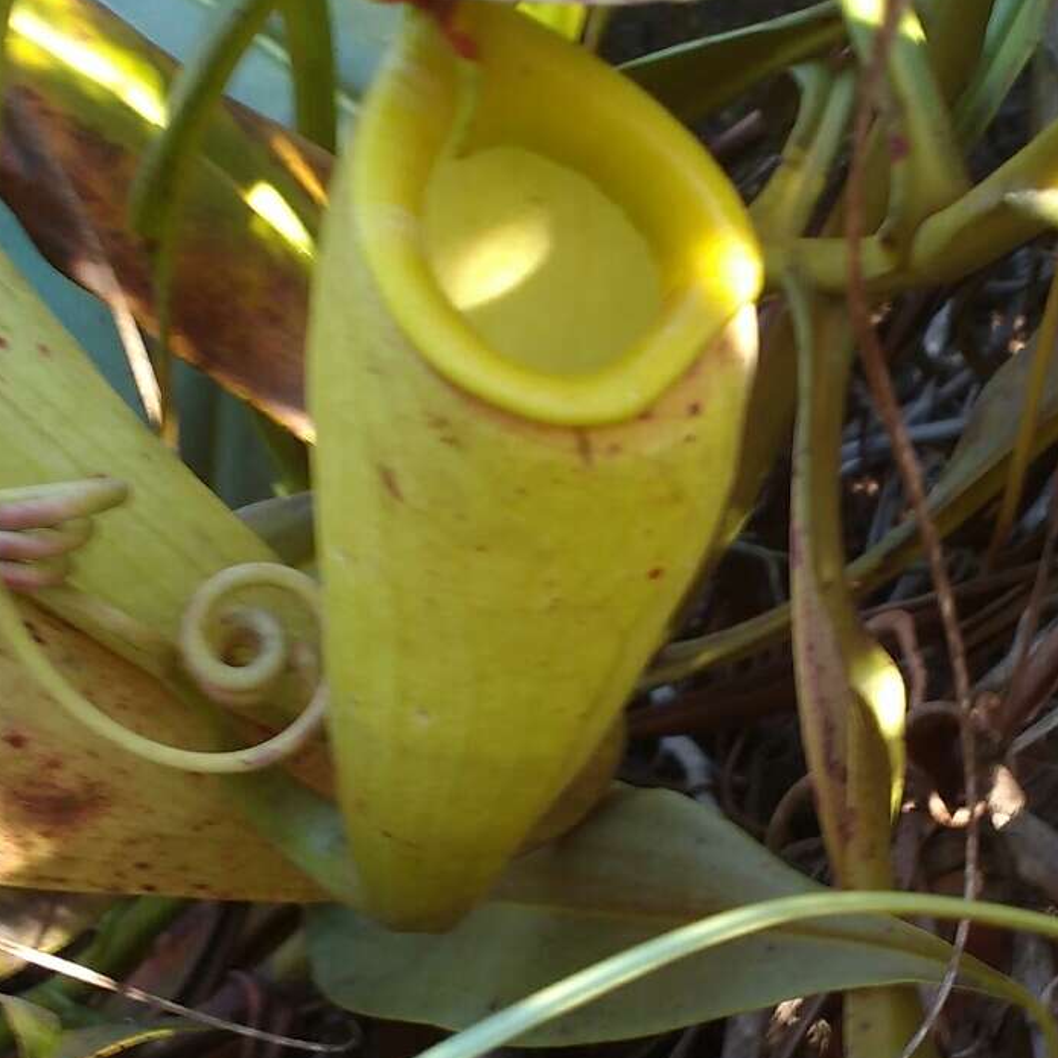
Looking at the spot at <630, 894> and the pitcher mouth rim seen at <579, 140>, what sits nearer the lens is the pitcher mouth rim seen at <579, 140>.
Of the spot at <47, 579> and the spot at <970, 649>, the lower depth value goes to the spot at <47, 579>.
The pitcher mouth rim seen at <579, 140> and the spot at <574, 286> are 1.8 cm apart.
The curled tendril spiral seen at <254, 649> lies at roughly 35.6 cm from the camera.
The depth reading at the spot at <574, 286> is 31.8 cm.
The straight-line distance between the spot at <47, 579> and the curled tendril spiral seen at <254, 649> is 3.1 cm.
